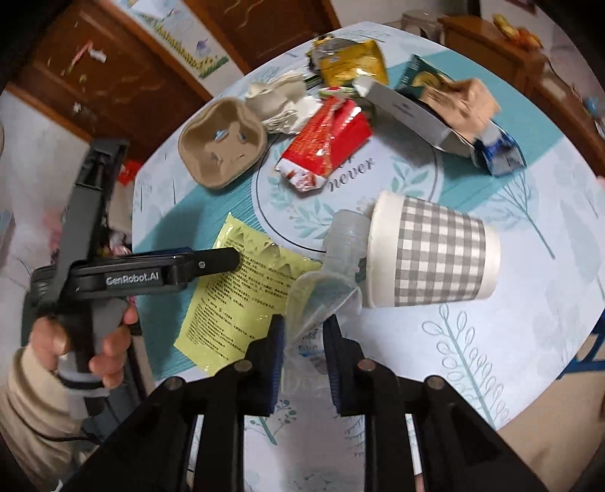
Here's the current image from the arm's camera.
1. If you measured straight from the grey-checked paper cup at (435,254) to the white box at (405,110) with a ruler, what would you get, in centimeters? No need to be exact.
Somewhere around 12 cm.
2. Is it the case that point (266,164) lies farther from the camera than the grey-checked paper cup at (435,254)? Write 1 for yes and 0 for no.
1
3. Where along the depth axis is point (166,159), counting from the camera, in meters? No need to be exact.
0.36 m or so.
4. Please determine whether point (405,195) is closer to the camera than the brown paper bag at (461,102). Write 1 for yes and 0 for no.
0
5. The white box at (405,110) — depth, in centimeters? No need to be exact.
Somewhere near 14 cm.
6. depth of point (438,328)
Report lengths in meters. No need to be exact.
Close to 0.15 m.
